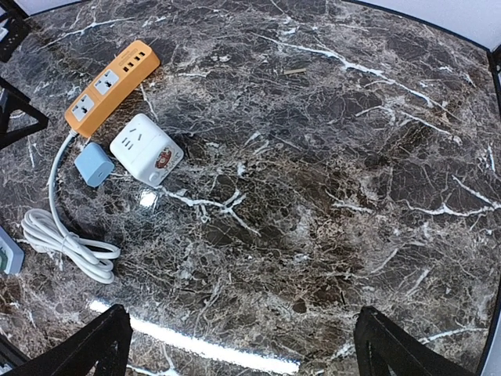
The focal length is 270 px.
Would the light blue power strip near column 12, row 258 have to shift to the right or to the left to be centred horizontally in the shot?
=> Right
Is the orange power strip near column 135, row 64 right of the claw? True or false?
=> False
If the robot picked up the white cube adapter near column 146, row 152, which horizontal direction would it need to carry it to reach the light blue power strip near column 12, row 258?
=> Left
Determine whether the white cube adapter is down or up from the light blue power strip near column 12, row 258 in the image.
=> Up
